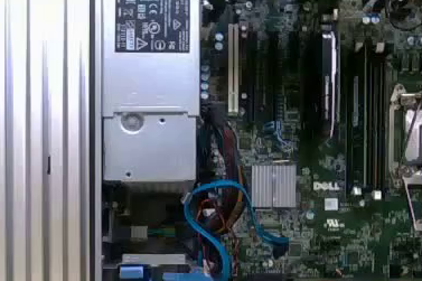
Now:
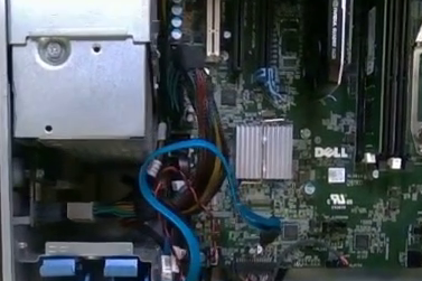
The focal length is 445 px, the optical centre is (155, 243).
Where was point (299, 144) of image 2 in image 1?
[301, 180]
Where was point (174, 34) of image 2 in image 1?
[202, 95]
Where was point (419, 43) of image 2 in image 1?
[393, 101]
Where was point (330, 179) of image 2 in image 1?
[326, 207]
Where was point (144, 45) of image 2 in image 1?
[195, 117]
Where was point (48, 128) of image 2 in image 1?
[128, 174]
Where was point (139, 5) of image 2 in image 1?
[192, 90]
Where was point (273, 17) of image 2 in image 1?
[279, 81]
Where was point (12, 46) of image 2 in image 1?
[104, 118]
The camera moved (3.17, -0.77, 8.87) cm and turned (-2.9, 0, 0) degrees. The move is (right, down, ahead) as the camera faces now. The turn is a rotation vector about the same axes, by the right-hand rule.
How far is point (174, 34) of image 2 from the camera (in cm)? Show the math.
Match in image 1: (202, 95)
Lens distortion: small
Corrected for the turn = (202, 95) rotated by (2.9, 0, 0) degrees = (203, 70)
Shift in y = 70 - 34 = 36 px
Pixels from centre = 70 - 243 = -173 px
Depth = (focal length · move down - pixels from centre · move ahead) / shift = (445 · (-0.77) - (-173) · 8.87) / 36 = (-342.65 - (-1534.51)) / 36 = 1191.86 / 36 = 33.1 cm
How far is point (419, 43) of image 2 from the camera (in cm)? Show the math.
Match in image 1: (393, 101)
Lens distortion: small
Corrected for the turn = (393, 101) rotated by (2.9, 0, 0) degrees = (397, 76)
Shift in y = 76 - 43 = 33 px
Pixels from centre = 76 - 243 = -167 px
Depth = (focal length · move down - pixels from centre · move ahead) / shift = (445 · (-0.77) - (-167) · 8.87) / 33 = (-342.65 - (-1481.29)) / 33 = 1138.64 / 33 = 34.5 cm
